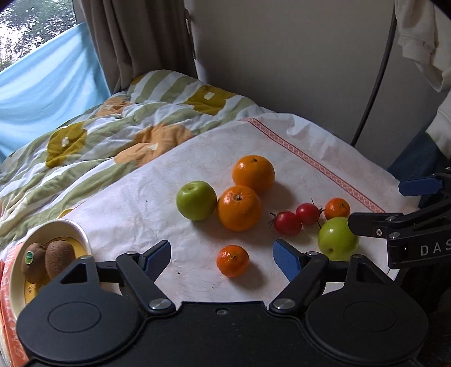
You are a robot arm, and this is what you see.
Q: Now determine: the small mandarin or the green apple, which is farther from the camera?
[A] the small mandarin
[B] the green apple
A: B
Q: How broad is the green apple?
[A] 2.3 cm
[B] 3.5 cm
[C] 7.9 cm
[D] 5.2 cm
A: D
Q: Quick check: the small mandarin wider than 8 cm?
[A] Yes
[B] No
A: B
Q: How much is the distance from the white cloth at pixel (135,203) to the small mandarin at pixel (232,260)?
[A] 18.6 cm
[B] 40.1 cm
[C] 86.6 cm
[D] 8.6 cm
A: A
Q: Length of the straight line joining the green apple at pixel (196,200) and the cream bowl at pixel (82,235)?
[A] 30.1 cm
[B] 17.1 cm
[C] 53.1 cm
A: B
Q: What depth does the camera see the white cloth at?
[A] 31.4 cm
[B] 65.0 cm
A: A
